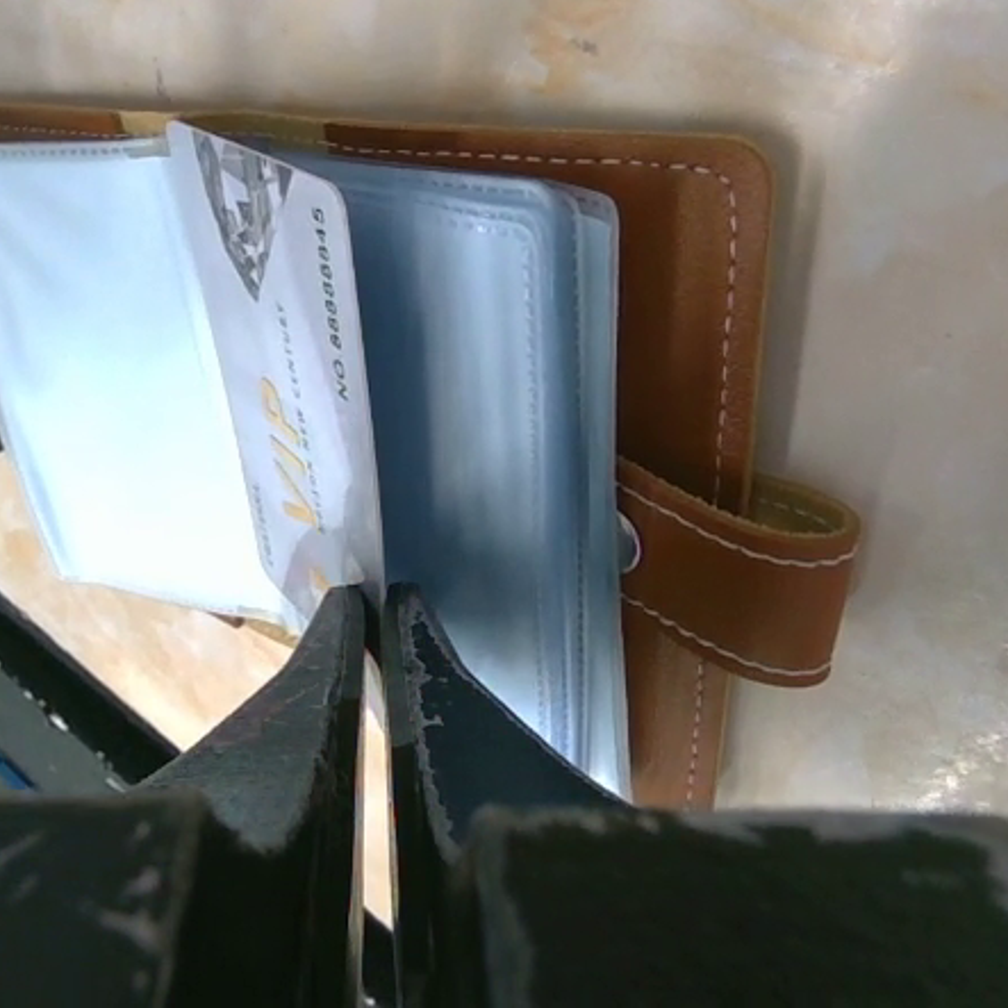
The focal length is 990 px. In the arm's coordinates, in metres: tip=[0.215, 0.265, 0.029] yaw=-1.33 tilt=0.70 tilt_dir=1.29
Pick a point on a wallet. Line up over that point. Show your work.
Wallet: pixel (738, 558)
Spot straight below the gripper: (448, 548)
Gap right in the picture ≈ 0.049 m
Gap up in the picture ≈ 0.026 m
Picture right, in the arm's axes = (cos(yaw), sin(yaw)) = (cos(-1.33), sin(-1.33)) = (0.238, -0.971)
Picture up, in the arm's axes = (-sin(yaw), cos(yaw)) = (0.971, 0.238)
Move = gap right × picture right + gap up × picture up = 0.049 × (0.238, -0.971) + 0.026 × (0.971, 0.238) = (0.037, -0.041) m
Goal = tip + move = (0.215, 0.265) + (0.037, -0.041) = (0.252, 0.224) m
Distance to move = √(0.037² + (-0.041)²) = 0.055 m
Lined up already (within 0.02 m)? 0.055 ≥ 0.02, so no
